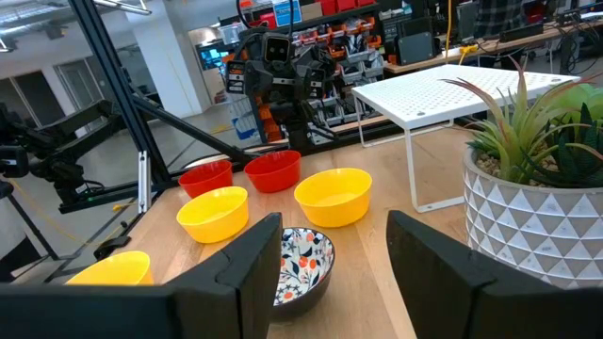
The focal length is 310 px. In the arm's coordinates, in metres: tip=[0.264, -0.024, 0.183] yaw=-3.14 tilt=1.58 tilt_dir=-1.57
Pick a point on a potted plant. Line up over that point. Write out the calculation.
Potted plant: pixel (532, 155)
Going straight down, the gripper lands: below the image
Error right in the image ≈ 0.151 m
Error up in the image ≈ 0.117 m
Image right, in the arm's axes = (cos(yaw), sin(yaw)) = (cos(-3.14), sin(-3.14)) = (-1.000, -0.002)
Image up, in the arm's axes = (-sin(yaw), cos(yaw)) = (0.002, -1.000)
Move = error right * image right + error up * image up = 0.151 * (-1.000, -0.002) + 0.117 * (0.002, -1.000) = (-0.151, -0.117) m
New position = tip + move = (0.264, -0.024) + (-0.151, -0.117) = (0.113, -0.141) m
Length of the move = sqrt((-0.151)^2 + (-0.117)^2) = 0.191 m
Lined up before the move (within 0.02 m)? 0.191 >= 0.02, so no
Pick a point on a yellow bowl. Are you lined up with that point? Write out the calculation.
Yellow bowl: pixel (334, 192)
Going straight down, the gripper lands: below the image
Error right in the image ≈ 0.003 m
Error up in the image ≈ 0.380 m
Image right, in the arm's axes = (cos(yaw), sin(yaw)) = (cos(-3.14), sin(-3.14)) = (-1.000, -0.002)
Image up, in the arm's axes = (-sin(yaw), cos(yaw)) = (0.002, -1.000)
Move = error right * image right + error up * image up = 0.003 * (-1.000, -0.002) + 0.380 * (0.002, -1.000) = (-0.002, -0.380) m
New position = tip + move = (0.264, -0.024) + (-0.002, -0.380) = (0.262, -0.404) m
Length of the move = sqrt((-0.002)^2 + (-0.380)^2) = 0.380 m
Lined up (within 0.02 m)? 0.380 >= 0.02, so no
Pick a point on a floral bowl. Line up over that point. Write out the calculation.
Floral bowl: pixel (306, 246)
Going straight down, the gripper lands: below the image
Error right in the image ≈ -0.041 m
Error up in the image ≈ 0.197 m
Image right, in the arm's axes = (cos(yaw), sin(yaw)) = (cos(-3.14), sin(-3.14)) = (-1.000, -0.002)
Image up, in the arm's axes = (-sin(yaw), cos(yaw)) = (0.002, -1.000)
Move = error right * image right + error up * image up = -0.041 * (-1.000, -0.002) + 0.197 * (0.002, -1.000) = (0.041, -0.197) m
New position = tip + move = (0.264, -0.024) + (0.041, -0.197) = (0.305, -0.221) m
Length of the move = sqrt(0.041^2 + (-0.197)^2) = 0.201 m
Lined up before the move (within 0.02 m)? 0.201 >= 0.02, so no
